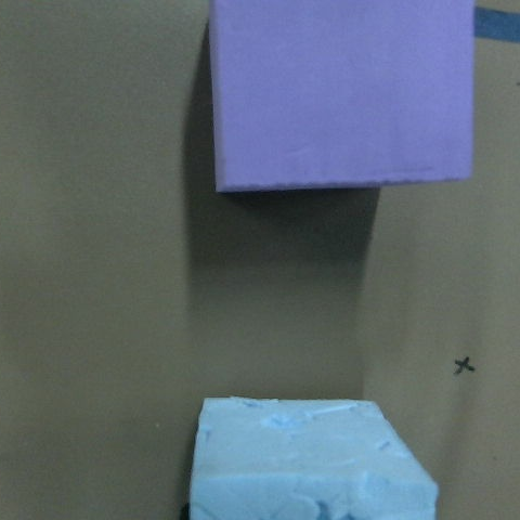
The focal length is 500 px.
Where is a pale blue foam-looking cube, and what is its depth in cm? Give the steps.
Location: (273, 459)
Opposite edges: (194, 458), (414, 458)
Apparent size = 414 - 194 = 220 px
Real size ≈ 5.9 cm
Depth = focal length * real size / apparent size = 500 * 5.9 / 220 = 13.4 cm
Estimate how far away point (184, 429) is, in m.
0.18
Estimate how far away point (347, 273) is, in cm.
18.1
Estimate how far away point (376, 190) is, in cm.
17.9
